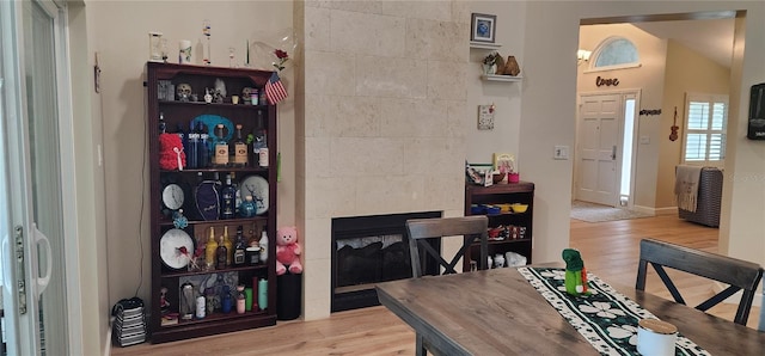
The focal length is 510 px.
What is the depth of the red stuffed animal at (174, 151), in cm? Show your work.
Edges: (172, 133), (172, 170)
True size ≈ 23.5 cm
Size in the image = 170 - 133 = 37 px
Distance from the camera = focal length × true size / size in the image = 510 × 23.5 / 37 = 323.9 cm
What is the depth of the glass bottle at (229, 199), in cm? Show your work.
Edges: (228, 174), (228, 218)
True size ≈ 30.2 cm
Size in the image = 218 - 174 = 44 px
Distance from the camera = focal length × true size / size in the image = 510 × 30.2 / 44 = 350.0 cm
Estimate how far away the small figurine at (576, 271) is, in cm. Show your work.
Edges: (573, 248), (577, 295)
True size ≈ 17.7 cm
Size in the image = √((577 - 573)² + (295 - 248)²) = 47 px
Distance from the camera = focal length × true size / size in the image = 510 × 17.7 / 47 = 192.1 cm
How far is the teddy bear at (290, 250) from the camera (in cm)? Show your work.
Edges: (287, 226), (290, 273)
True size ≈ 34.1 cm
Size in the image = √((290 - 287)² + (273 - 226)²) = 47 px
Distance from the camera = focal length × true size / size in the image = 510 × 34.1 / 47 = 370.0 cm
